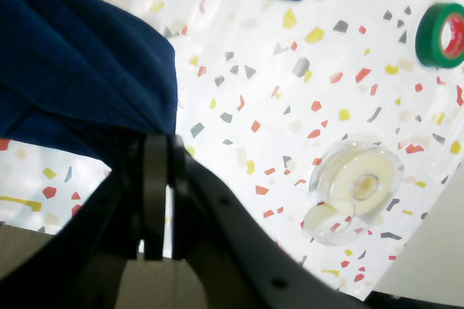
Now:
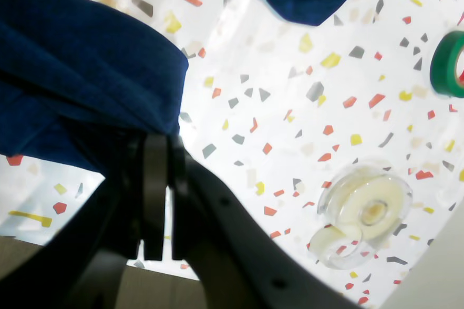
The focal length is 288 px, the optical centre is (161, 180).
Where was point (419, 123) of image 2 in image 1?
[407, 97]
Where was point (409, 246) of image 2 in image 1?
[403, 221]
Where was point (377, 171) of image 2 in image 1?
[366, 146]
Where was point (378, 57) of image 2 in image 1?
[362, 30]
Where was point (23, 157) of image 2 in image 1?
[10, 142]
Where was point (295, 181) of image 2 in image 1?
[285, 158]
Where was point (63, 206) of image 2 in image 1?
[52, 190]
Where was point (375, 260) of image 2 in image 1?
[370, 237]
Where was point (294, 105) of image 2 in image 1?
[281, 82]
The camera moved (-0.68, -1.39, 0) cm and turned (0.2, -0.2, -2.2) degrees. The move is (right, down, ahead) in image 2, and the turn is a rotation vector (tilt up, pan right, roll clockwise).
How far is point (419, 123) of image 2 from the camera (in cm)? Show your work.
Match in image 1: (407, 97)
Lens distortion: small
Corrected for the turn = (407, 97) rotated by (-0.2, 0.2, 2.2) degrees = (412, 107)
Shift in y = 107 - 123 = -16 px
Pixels from centre = 107 - 180 = -73 px
Depth = (focal length × move down - pixels from centre × move ahead) / shift = (288 × (-1.39) - (-73) × 0) / (-16) = (-400.32 - 0) / (-16) = -400.32 / (-16) = 25.0 cm
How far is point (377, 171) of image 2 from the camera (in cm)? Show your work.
Match in image 1: (366, 146)
Lens distortion: small
Corrected for the turn = (366, 146) rotated by (-0.2, 0.2, 2.2) degrees = (369, 155)
Shift in y = 155 - 171 = -16 px
Pixels from centre = 155 - 180 = -25 px
Depth = (focal length × move down - pixels from centre × move ahead) / shift = (288 × (-1.39) - (-25) × 0) / (-16) = (-400.32 - 0) / (-16) = -400.32 / (-16) = 25.0 cm
